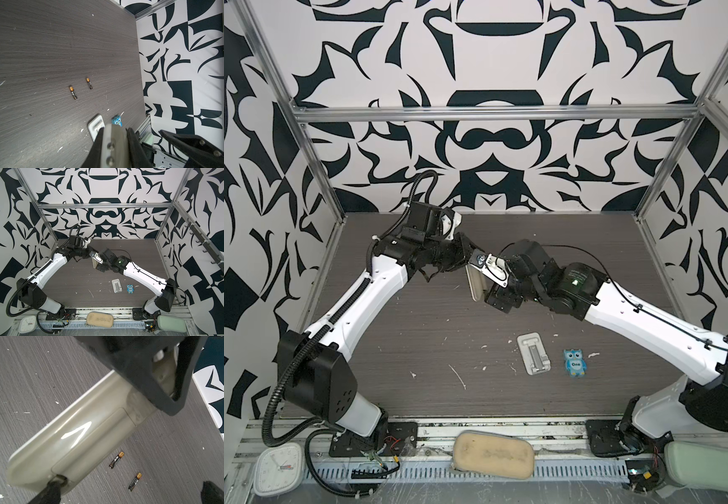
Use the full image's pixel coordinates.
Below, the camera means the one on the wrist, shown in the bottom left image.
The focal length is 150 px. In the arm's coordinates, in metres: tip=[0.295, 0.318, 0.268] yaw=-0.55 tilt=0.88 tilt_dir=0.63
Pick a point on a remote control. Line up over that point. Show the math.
Remote control: pixel (77, 440)
Spot straight below the gripper: (80, 467)
Error right in the picture: about -0.035 m
Error up in the picture: about 0.028 m
Picture right, in the arm's axes = (cos(yaw), sin(yaw)) = (cos(-0.55), sin(-0.55)) = (0.853, -0.523)
Picture up, in the arm's axes = (-sin(yaw), cos(yaw)) = (0.523, 0.853)
Move = error right * picture right + error up * picture up = -0.035 * (0.853, -0.523) + 0.028 * (0.523, 0.853) = (-0.015, 0.042) m
Target = tip + move = (0.295, 0.318) + (-0.015, 0.042) = (0.280, 0.360) m
Length of the move = sqrt((-0.015)^2 + 0.042^2) = 0.045 m
Already lined up (within 0.02 m)? 0.045 >= 0.02, so no
